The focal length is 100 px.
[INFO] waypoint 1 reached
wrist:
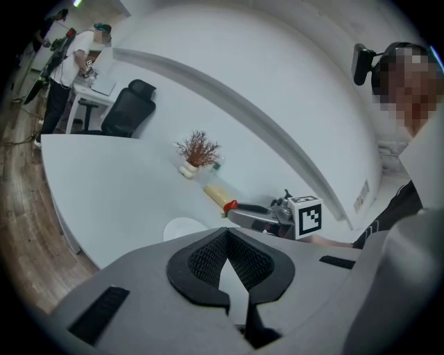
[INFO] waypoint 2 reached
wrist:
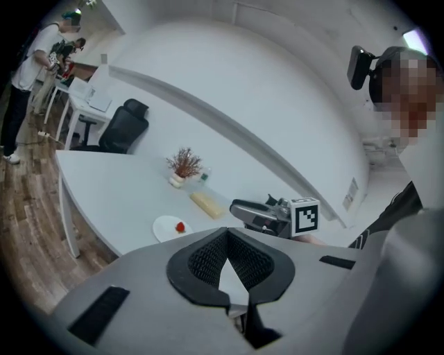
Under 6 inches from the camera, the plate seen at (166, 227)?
no
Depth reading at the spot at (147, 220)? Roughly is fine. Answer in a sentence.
The spot at (147, 220) lies at roughly 12 inches from the camera.
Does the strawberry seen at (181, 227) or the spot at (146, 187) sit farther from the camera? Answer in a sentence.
Comparing how far the strawberry seen at (181, 227) and the spot at (146, 187) are from the camera, the farther is the spot at (146, 187).
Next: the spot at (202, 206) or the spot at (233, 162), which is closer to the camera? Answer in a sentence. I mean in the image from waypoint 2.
From the camera's viewpoint, the closer of the spot at (202, 206) and the spot at (233, 162) is the spot at (202, 206).
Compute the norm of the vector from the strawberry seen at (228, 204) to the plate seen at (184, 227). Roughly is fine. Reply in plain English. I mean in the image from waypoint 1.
Straight-line distance, the strawberry seen at (228, 204) to the plate seen at (184, 227): 6 inches.
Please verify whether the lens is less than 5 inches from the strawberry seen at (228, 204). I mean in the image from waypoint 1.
no
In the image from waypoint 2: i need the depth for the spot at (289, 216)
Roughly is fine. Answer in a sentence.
Relative to the camera, the spot at (289, 216) sits at a depth of 7 inches.
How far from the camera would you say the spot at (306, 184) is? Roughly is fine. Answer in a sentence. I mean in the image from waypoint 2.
The range from the camera to the spot at (306, 184) is 45 inches.
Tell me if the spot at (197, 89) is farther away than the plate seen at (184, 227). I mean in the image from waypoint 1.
yes
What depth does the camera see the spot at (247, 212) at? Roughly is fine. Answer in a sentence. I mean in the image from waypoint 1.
The distance from the camera to the spot at (247, 212) is 8 inches.
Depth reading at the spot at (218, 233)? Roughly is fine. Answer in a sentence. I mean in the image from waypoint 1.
The spot at (218, 233) lies at roughly 4 inches from the camera.
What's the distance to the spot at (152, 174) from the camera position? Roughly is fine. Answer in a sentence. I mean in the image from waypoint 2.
Relative to the camera, the spot at (152, 174) sits at a depth of 24 inches.
